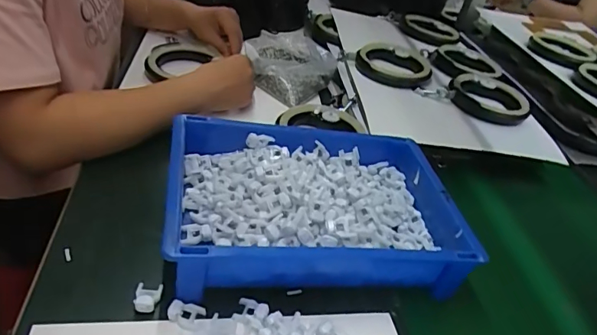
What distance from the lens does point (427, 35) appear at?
0.90m

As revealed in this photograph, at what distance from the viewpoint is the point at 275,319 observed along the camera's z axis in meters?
0.38

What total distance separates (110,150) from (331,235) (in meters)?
0.29

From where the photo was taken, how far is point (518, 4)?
127.1 cm

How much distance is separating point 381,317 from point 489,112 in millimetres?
414

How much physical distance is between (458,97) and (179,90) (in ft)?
1.39

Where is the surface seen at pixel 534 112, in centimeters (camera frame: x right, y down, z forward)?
(37.5, -8.7, 70.9)

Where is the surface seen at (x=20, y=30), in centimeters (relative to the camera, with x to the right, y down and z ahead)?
(-29.8, -14.7, 47.7)

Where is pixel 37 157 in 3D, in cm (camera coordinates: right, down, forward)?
(-29.0, -1.1, 49.7)

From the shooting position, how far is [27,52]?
1.570ft

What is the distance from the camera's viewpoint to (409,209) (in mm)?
515

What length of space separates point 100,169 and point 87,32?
0.621ft

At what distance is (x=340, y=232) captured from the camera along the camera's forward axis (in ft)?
1.42

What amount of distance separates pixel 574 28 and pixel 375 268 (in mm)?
938

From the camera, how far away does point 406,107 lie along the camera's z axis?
700 mm

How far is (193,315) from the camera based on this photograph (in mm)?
384

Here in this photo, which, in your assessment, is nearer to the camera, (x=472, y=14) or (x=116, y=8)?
(x=116, y=8)

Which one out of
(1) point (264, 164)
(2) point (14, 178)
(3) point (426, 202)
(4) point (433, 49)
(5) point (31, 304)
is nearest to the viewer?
(5) point (31, 304)

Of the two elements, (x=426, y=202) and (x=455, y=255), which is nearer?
(x=455, y=255)

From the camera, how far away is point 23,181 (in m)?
0.62

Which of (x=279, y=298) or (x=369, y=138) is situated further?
(x=369, y=138)

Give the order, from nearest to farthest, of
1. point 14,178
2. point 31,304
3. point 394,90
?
point 31,304 < point 14,178 < point 394,90

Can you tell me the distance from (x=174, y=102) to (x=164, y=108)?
0.01 m
